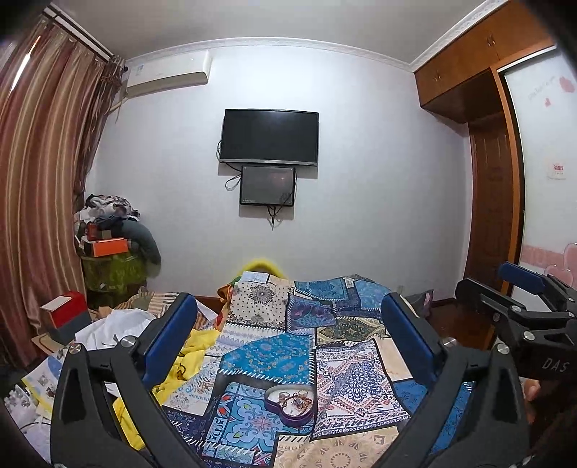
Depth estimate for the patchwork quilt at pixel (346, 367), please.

0.4 m.

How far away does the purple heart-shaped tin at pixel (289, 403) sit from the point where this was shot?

0.3 m.

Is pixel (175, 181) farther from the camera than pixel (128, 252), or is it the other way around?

Pixel (175, 181).

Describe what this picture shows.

A robot gripper's fingers reach over a bed in a cluttered bedroom with two screens on a pale wall, striped curtains and wooden cabinets.

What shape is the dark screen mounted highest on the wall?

A wide rectangle

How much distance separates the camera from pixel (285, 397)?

0.3 m.

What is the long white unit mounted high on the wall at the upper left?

It is an air conditioner.

